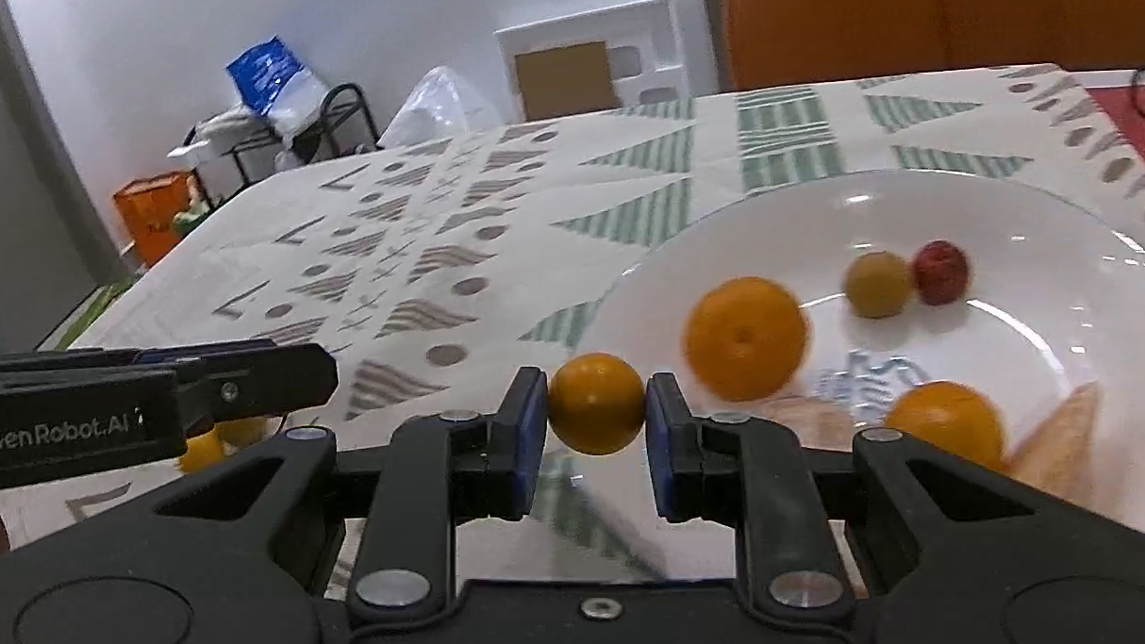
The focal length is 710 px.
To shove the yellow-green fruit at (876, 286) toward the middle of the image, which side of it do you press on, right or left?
right
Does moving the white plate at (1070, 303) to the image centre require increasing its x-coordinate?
no
